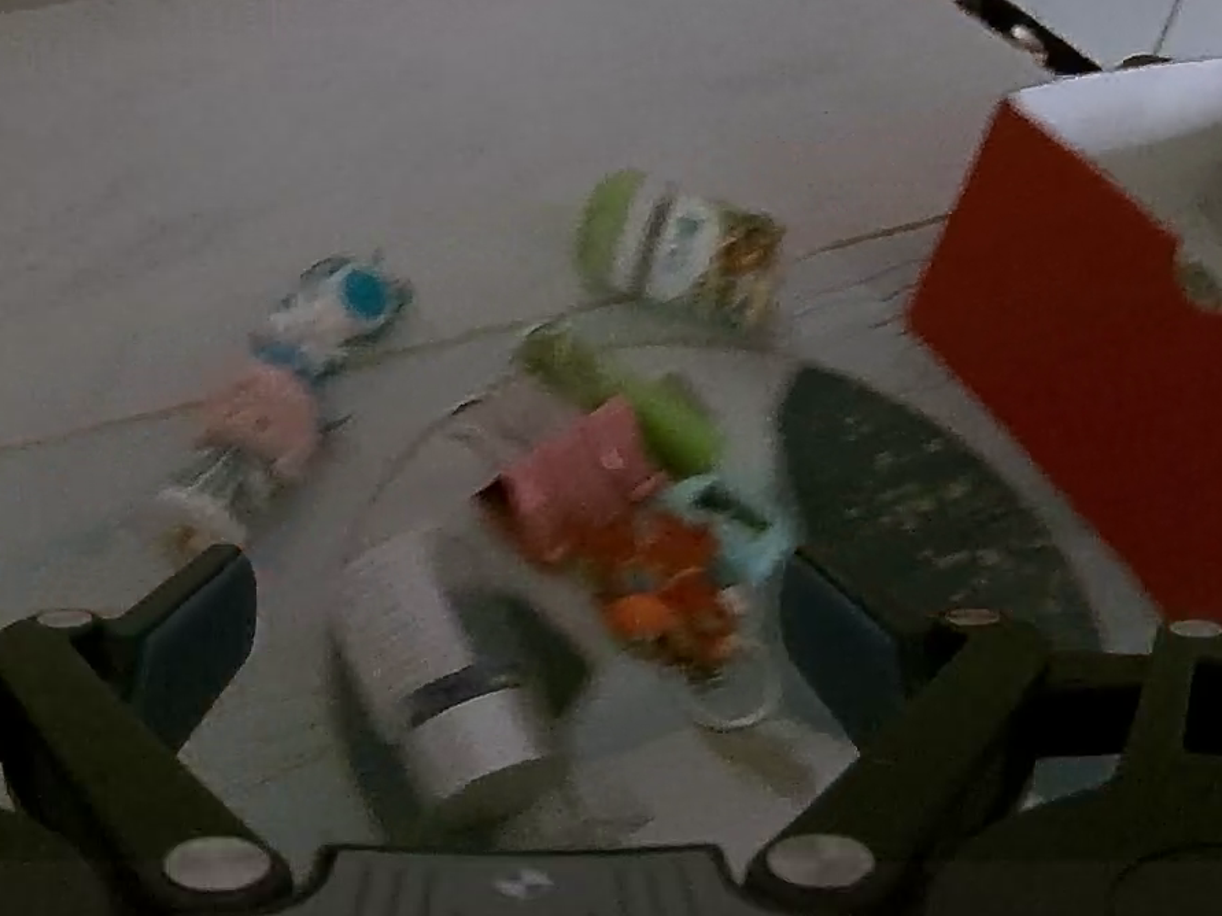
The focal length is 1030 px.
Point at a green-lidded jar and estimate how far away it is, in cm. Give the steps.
Location: (649, 240)
Opposite edges: (582, 220), (777, 276)
Size in the image = √((777 - 582)² + (276 - 220)²) = 203 px
Physical size ≈ 6.9 cm
Distance = focal length × physical size / size in the image = 1030 × 6.9 / 203 = 35.0 cm
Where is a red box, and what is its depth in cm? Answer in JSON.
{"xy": [1121, 222], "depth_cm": 28.5}
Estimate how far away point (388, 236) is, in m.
0.384
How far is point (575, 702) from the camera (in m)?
0.255
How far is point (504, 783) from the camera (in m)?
0.211
